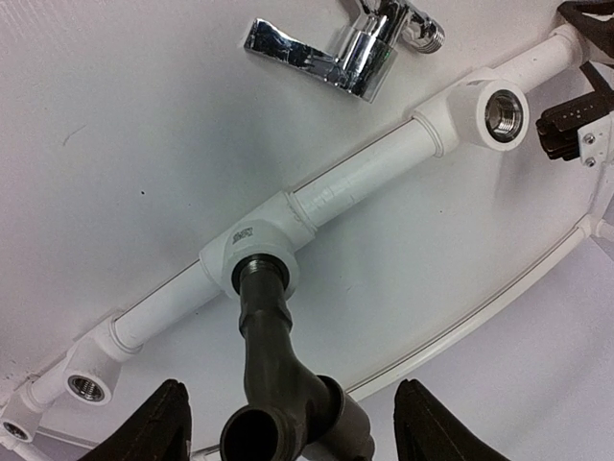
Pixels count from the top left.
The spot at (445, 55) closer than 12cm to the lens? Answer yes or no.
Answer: no
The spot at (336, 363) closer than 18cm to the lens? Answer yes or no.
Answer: no
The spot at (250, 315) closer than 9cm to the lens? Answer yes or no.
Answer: no
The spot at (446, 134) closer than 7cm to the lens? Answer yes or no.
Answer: no
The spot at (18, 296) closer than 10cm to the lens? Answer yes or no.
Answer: no
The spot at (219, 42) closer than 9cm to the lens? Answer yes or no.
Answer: no
